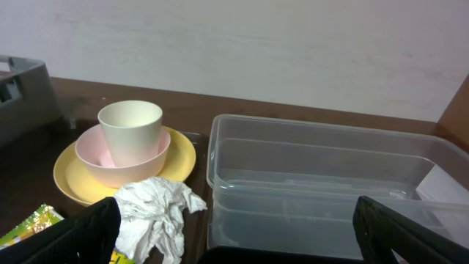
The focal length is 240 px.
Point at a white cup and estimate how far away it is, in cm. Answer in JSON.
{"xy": [129, 118], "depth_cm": 32.2}
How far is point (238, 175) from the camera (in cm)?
35.4
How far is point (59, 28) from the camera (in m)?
0.550
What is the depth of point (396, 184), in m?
0.362
